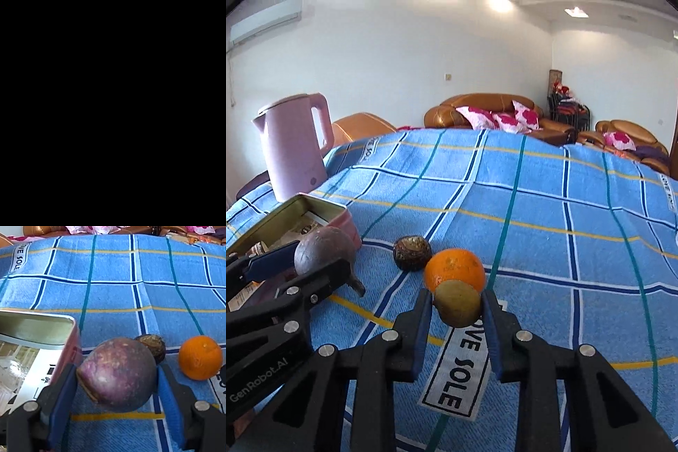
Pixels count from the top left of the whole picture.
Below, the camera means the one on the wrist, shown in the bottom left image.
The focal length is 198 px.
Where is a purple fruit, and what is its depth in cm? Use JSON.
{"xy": [119, 375], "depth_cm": 10.1}
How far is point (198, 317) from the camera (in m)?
0.27
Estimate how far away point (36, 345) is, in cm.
21.0
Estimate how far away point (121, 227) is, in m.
2.74
